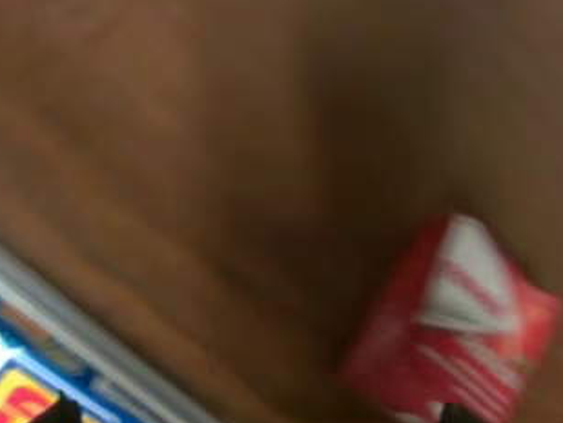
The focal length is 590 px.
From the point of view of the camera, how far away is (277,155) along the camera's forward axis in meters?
0.253

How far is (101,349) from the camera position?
0.218 m

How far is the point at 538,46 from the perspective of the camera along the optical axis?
0.320m

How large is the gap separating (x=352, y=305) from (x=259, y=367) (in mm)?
51

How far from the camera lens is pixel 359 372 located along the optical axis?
255mm

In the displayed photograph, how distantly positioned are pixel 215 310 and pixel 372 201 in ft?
0.290

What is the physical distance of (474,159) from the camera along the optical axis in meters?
0.299

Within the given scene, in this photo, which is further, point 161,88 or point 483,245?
point 483,245

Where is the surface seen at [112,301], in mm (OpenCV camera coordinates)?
(-64, 34, 221)

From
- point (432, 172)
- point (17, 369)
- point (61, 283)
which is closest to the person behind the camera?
point (17, 369)

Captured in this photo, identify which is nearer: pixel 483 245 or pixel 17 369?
pixel 17 369

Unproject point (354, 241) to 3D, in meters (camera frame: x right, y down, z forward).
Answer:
(0.033, 0.014, 0.267)

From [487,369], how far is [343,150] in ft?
0.369

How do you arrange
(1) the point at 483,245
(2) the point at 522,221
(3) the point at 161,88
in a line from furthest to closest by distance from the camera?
(2) the point at 522,221 > (1) the point at 483,245 > (3) the point at 161,88

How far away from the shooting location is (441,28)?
0.294 metres

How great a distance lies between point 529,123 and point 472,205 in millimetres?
58

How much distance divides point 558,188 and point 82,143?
0.804 feet

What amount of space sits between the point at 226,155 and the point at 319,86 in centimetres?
5.5

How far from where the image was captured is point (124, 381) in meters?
0.218

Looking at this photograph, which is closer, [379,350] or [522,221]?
[379,350]

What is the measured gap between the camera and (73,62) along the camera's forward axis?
221 mm

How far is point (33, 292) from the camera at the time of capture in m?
0.210

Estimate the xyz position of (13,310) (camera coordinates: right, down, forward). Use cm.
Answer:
(-8.9, 3.3, 19.1)
